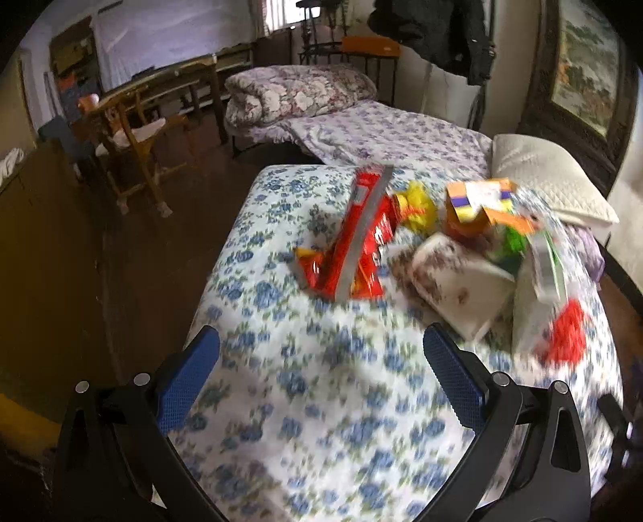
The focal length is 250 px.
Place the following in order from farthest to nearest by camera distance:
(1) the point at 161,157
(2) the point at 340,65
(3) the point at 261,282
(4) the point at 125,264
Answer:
1. (1) the point at 161,157
2. (2) the point at 340,65
3. (4) the point at 125,264
4. (3) the point at 261,282

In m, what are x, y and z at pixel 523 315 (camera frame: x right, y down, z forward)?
(0.125, 0.036, 0.113)

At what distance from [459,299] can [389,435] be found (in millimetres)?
104

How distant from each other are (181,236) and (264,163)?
2.226ft

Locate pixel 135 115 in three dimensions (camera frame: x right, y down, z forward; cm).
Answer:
(-119.0, -90.3, 104.5)

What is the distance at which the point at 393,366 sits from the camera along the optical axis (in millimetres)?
159

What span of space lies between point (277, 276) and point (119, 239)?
1.327 meters

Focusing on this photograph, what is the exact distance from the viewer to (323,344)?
0.567 feet

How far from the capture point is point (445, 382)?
0.266 feet

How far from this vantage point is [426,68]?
1040 mm

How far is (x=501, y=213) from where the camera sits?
18.2 cm

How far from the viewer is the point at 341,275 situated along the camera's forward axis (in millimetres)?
168

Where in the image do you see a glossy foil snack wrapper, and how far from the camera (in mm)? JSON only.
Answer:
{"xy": [361, 249], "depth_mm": 164}

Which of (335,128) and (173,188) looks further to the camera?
(173,188)

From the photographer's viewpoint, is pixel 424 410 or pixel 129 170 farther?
pixel 129 170

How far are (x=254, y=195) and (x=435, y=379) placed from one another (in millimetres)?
275

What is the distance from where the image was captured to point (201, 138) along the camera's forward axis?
1.793 m

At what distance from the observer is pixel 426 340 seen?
0.105 metres
